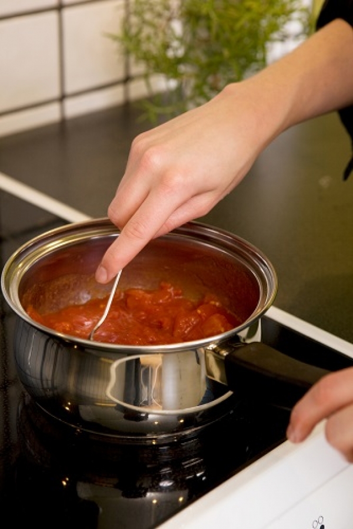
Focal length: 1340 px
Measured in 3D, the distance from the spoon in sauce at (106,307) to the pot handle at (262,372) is 0.157 m.
